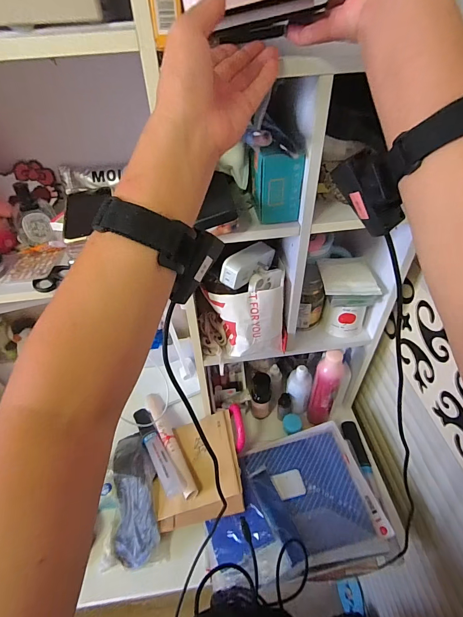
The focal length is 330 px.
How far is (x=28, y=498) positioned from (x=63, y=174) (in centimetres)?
54.9

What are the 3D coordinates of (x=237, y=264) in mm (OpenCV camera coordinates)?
(9, -69, 525)

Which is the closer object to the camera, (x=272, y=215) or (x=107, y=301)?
(x=107, y=301)

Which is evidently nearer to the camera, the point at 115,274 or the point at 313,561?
the point at 115,274

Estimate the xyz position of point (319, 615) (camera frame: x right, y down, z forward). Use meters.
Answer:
(0.286, 1.002, 1.083)

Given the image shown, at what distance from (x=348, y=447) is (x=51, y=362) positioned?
2.304 feet

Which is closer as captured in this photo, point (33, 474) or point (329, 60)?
point (33, 474)

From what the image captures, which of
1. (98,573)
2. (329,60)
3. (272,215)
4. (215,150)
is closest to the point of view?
(215,150)

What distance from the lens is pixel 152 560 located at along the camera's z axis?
656mm

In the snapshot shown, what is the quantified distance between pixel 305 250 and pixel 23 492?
1.439ft

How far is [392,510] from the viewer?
693mm

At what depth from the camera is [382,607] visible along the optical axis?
92.3 centimetres

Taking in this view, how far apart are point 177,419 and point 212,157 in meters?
0.752

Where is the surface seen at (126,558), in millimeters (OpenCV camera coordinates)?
(-206, 491, 651)

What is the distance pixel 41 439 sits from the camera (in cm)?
19.3

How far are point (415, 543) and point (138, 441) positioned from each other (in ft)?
2.150

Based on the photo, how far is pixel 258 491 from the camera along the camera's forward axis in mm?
689

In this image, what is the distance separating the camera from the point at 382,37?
23.1 centimetres

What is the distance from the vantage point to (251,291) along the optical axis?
1.853ft

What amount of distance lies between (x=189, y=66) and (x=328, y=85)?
193 millimetres

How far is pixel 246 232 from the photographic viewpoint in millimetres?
478

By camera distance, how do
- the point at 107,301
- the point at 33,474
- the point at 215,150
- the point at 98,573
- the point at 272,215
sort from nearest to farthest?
the point at 33,474 < the point at 107,301 < the point at 215,150 < the point at 272,215 < the point at 98,573

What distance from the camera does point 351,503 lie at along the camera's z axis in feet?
2.116
